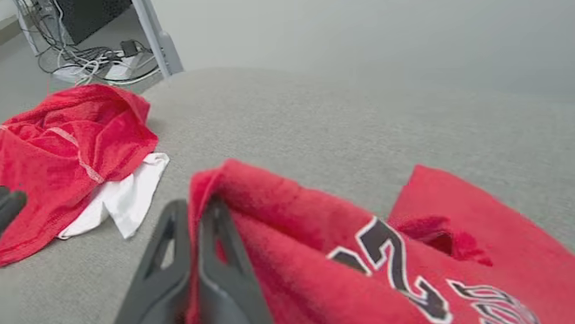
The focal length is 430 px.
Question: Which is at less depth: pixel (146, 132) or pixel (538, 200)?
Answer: pixel (538, 200)

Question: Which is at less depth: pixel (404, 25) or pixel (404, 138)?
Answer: pixel (404, 138)

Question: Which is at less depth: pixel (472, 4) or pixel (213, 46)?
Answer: pixel (472, 4)

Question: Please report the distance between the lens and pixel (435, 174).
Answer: about 31.2 cm

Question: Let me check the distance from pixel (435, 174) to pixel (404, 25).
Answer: about 55.9 cm

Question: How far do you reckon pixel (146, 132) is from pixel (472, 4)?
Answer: about 53.7 cm

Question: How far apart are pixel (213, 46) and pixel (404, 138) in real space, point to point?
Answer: about 80.4 cm

